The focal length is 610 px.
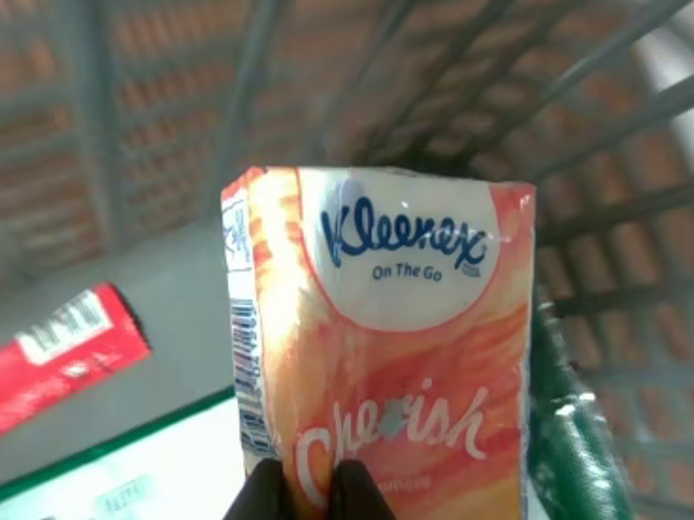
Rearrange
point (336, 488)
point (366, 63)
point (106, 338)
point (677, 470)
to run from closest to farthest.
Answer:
1. point (336, 488)
2. point (366, 63)
3. point (106, 338)
4. point (677, 470)

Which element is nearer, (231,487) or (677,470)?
(231,487)

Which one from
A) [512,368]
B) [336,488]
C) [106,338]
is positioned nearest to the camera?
[336,488]

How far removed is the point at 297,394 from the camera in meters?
0.087

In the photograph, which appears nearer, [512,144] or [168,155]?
[168,155]

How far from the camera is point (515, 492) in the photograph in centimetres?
10.8

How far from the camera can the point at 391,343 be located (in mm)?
95

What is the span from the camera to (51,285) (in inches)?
9.11

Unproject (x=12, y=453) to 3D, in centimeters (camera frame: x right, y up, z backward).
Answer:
(-12.9, -7.5, -22.4)

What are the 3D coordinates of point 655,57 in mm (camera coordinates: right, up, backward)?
(102, 67, -212)

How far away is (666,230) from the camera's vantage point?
0.785ft

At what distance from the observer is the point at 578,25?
0.203 metres

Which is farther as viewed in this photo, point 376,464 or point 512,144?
point 512,144

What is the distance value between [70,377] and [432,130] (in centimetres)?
18.0

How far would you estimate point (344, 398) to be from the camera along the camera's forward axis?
9.1 centimetres

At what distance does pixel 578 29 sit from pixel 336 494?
18.1 cm

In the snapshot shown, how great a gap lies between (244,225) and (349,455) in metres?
0.038

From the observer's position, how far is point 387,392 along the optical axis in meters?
0.096

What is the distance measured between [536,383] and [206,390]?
15.6cm

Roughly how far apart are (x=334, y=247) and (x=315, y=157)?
0.479 ft

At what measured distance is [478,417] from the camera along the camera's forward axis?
10.4 centimetres

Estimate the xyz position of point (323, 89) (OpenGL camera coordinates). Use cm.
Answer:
(-0.7, 4.7, -17.0)

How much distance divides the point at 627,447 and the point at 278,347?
25.6 centimetres
